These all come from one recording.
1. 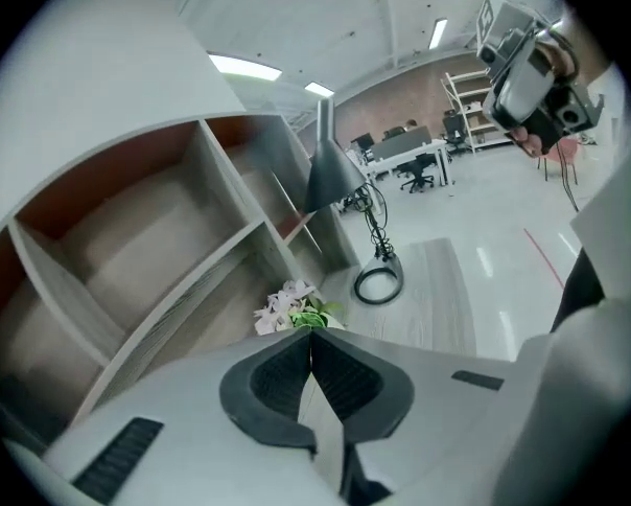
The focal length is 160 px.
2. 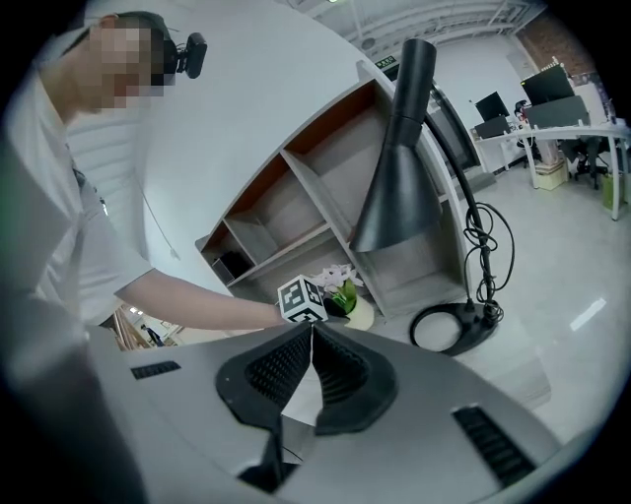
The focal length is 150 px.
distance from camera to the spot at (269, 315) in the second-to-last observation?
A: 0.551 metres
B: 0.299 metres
B

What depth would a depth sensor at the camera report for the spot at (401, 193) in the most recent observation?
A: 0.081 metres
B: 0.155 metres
B

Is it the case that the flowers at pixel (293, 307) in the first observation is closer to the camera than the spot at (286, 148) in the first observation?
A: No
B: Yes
B

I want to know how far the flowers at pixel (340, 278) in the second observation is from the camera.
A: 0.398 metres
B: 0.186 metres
A

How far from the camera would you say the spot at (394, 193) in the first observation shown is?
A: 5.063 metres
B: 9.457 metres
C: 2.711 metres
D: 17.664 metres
C

